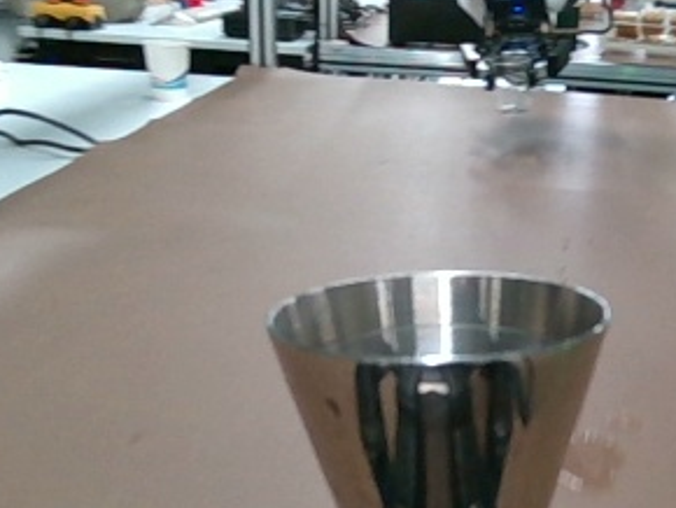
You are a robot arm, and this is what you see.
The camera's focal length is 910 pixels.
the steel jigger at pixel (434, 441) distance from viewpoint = 0.108 m
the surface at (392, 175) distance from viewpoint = 1.006 m
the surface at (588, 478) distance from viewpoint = 0.420 m
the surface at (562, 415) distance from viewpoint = 0.114 m
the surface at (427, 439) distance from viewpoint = 0.108 m
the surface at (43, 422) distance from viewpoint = 0.480 m
